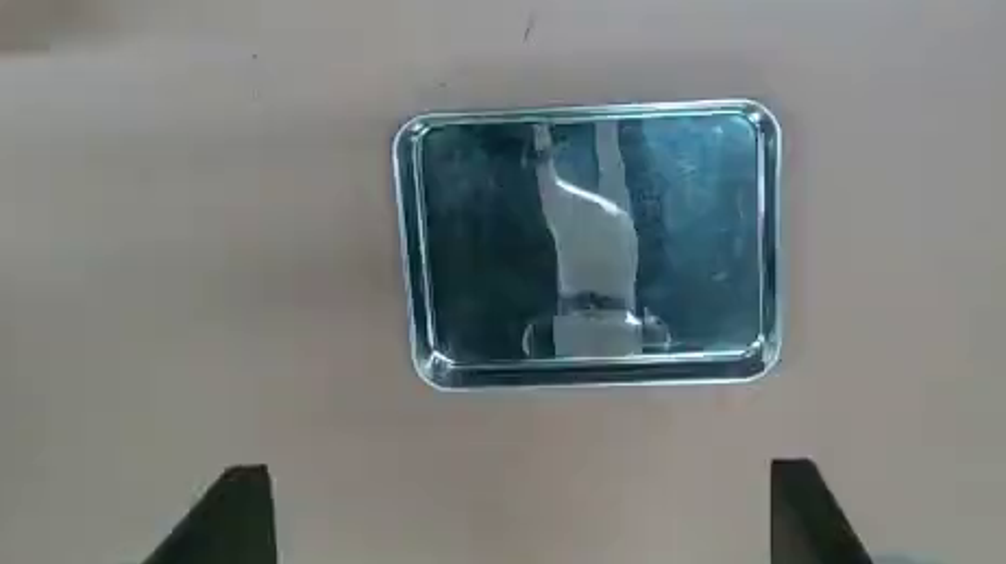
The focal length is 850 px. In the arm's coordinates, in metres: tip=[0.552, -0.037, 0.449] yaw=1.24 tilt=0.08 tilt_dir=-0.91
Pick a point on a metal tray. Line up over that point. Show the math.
Metal tray: pixel (591, 244)
Spot straight below the gripper: (593, 134)
Gap right in the picture ≈ -0.002 m
Gap up in the picture ≈ -0.079 m
Picture right, in the arm's axes = (cos(yaw), sin(yaw)) = (cos(1.24), sin(1.24)) = (0.325, 0.946)
Picture up, in the arm's axes = (-sin(yaw), cos(yaw)) = (-0.946, 0.325)
Move = gap right × picture right + gap up × picture up = -0.002 × (0.325, 0.946) + (-0.079) × (-0.946, 0.325) = (0.074, -0.028) m
Goal = tip + move = (0.552, -0.037) + (0.074, -0.028) = (0.626, -0.065) m
Length of the move = √(0.074² + (-0.028)²) = 0.079 m
Lined up before moving (within 0.02 m)? 0.079 ≥ 0.02, so no
